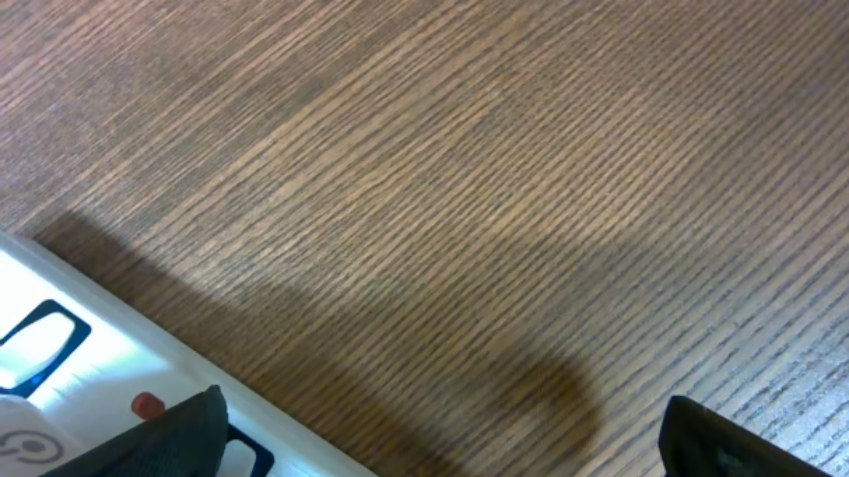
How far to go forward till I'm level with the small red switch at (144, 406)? 7 mm
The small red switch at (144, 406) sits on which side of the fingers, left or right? Left
